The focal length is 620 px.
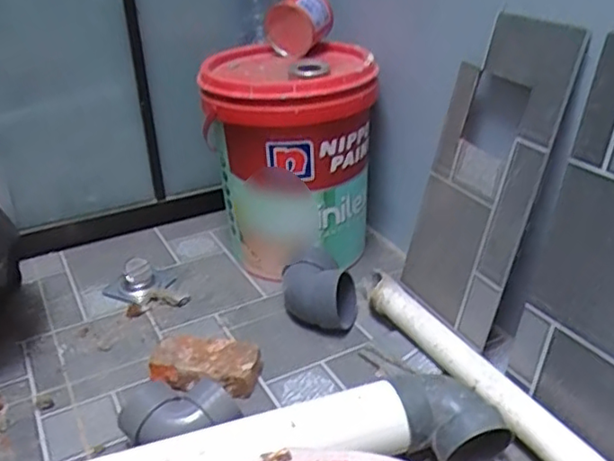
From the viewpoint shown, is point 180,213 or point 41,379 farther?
point 180,213

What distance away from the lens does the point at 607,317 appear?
726 millimetres

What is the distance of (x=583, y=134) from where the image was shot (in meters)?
0.73

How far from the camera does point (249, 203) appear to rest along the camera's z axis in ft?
3.83

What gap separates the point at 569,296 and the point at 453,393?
0.19 m

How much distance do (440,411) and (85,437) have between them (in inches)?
18.71

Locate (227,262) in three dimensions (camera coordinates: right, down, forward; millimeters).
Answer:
(-153, 62, 1203)

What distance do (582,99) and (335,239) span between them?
525 millimetres

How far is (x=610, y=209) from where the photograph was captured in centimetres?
71.4

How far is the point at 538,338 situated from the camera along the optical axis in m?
0.81

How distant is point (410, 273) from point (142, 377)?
0.46 metres

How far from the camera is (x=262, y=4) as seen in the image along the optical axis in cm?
140.0

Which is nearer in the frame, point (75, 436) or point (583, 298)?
point (583, 298)

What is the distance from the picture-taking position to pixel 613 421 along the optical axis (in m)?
0.73

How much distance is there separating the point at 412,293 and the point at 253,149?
367 millimetres

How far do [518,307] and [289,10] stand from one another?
2.477ft

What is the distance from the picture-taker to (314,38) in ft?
3.97

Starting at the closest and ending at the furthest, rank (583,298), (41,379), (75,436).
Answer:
(583,298) → (75,436) → (41,379)

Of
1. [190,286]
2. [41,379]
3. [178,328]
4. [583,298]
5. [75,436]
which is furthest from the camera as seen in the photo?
[190,286]

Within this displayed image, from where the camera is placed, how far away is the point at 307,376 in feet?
3.08

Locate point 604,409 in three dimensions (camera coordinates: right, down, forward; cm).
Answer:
(35.1, 21.0, 73.4)

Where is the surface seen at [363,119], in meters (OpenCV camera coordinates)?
(0.101, -0.199, 1.115)

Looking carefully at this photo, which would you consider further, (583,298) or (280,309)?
(280,309)
